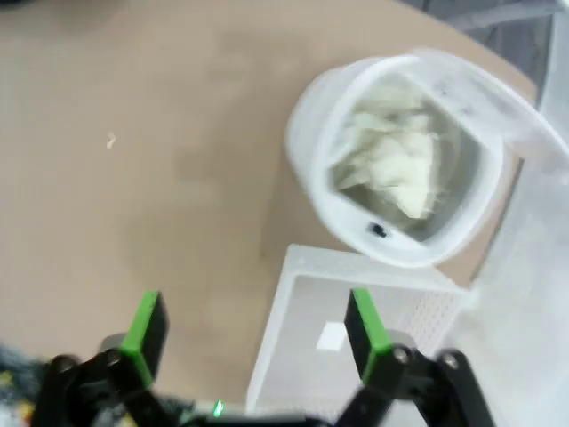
> Please report the distance between the lens and the point at x=228, y=89.
Options: 283 mm | 472 mm | 169 mm
283 mm
> What's the range from the camera to the point at x=143, y=74?
Options: 266 mm | 67 mm | 134 mm | 528 mm
266 mm
> Could you estimate how much farther the point at x=513, y=175 is from the camera than the point at x=98, y=104?
Options: 119 mm | 85 mm | 43 mm | 60 mm
85 mm
> Estimate the distance that separates the point at x=461, y=267 and the point at x=228, y=89.
Options: 369 mm | 201 mm
369 mm
> Find out if the point at x=54, y=348 is farther than 880 mm from the camera
Options: Yes | No
No
> Which one is more distant from the lens: the point at x=235, y=185 or the point at x=461, y=267?
Options: the point at x=461, y=267 | the point at x=235, y=185
the point at x=461, y=267
